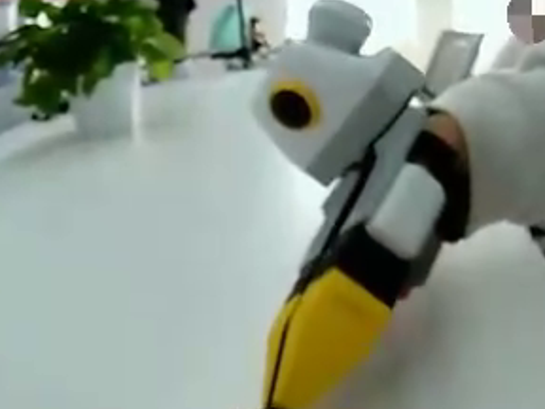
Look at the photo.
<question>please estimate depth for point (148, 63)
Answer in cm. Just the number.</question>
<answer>68.7</answer>
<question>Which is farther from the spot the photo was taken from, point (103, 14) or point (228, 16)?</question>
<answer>point (228, 16)</answer>
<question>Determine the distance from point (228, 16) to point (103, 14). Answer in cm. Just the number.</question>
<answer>141.6</answer>
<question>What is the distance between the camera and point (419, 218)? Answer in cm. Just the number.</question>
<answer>13.4</answer>
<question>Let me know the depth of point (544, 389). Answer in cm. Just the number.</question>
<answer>14.3</answer>
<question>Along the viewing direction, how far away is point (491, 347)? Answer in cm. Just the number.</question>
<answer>17.3</answer>
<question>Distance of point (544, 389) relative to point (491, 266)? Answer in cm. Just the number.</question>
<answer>11.0</answer>
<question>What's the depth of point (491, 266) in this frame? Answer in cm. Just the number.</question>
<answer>24.2</answer>
